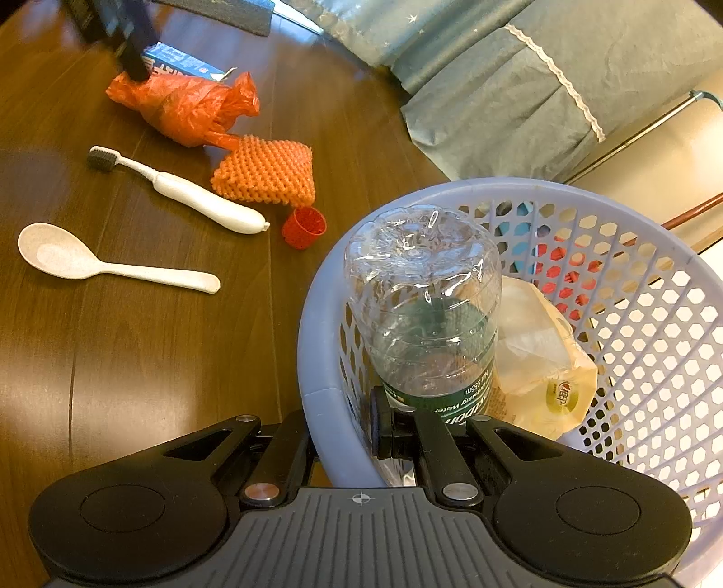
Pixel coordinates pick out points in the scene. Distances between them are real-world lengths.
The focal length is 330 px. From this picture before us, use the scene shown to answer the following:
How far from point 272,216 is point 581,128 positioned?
28.61 inches

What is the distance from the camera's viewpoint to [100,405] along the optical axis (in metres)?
0.144

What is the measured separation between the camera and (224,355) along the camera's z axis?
0.208m

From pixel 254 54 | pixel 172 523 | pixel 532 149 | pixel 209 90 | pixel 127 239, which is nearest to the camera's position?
pixel 172 523

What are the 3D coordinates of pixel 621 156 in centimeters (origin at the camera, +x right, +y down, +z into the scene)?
(73.8, -45.2, 64.4)

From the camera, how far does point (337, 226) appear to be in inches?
13.53

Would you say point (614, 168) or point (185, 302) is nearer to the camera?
point (185, 302)

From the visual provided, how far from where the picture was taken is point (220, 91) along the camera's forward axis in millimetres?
233

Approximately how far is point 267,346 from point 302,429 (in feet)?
0.500

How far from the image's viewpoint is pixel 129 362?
0.539 feet

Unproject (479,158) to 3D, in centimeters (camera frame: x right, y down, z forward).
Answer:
(28.5, -36.9, 68.0)

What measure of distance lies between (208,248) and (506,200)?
0.209 metres

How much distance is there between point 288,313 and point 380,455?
0.599 ft

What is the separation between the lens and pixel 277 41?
518mm

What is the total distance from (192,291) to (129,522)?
7.50 inches

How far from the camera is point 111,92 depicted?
19.7 centimetres

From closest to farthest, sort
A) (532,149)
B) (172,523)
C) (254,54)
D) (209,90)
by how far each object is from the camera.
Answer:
(172,523) → (209,90) → (254,54) → (532,149)

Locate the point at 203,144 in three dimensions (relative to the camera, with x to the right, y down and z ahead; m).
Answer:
(-0.139, -0.160, 0.259)

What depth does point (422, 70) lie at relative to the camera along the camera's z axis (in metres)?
0.724

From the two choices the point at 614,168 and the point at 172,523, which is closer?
the point at 172,523

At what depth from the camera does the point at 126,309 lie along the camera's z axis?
0.175 m

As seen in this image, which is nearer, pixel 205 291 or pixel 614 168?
pixel 205 291

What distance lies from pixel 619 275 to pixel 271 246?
0.911ft
